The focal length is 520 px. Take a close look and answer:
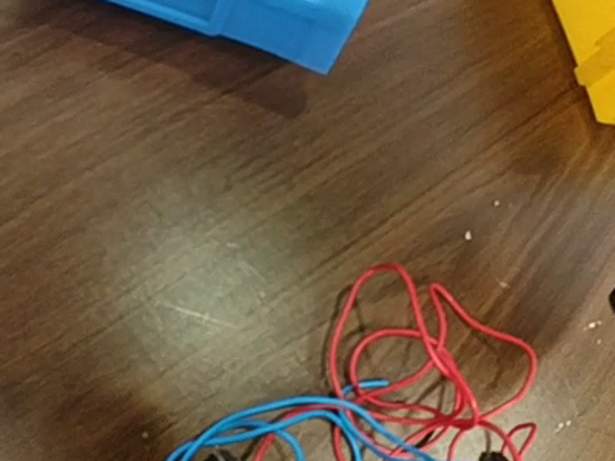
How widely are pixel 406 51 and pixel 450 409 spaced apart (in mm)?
151

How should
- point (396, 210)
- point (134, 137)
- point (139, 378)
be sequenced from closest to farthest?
point (139, 378) → point (134, 137) → point (396, 210)

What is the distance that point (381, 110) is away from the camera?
20.5cm

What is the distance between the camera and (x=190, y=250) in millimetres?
169

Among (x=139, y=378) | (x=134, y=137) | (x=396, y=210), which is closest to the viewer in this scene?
(x=139, y=378)

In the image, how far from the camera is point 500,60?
9.19 inches

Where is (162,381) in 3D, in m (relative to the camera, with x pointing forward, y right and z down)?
(0.155, -0.046, 0.047)

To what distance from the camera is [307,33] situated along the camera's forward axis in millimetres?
155

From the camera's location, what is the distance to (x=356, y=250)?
0.185 metres

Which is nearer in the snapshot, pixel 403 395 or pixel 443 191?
pixel 403 395

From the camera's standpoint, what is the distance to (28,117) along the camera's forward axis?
0.164 meters

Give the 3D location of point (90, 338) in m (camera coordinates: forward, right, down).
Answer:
(0.152, -0.069, 0.034)

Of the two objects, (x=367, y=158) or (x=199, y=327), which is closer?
(x=199, y=327)

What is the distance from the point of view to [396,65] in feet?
0.701

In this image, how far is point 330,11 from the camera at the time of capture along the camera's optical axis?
14.3 centimetres

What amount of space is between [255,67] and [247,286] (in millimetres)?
85

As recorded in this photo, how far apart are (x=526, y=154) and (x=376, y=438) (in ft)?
0.462

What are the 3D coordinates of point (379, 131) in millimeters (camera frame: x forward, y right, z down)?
(201, 28, -39)

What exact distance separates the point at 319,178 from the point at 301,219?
18 millimetres

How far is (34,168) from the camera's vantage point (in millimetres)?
160

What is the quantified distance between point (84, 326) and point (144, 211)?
4.2 centimetres

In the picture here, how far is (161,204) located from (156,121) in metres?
0.031

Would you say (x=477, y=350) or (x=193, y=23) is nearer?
(x=193, y=23)
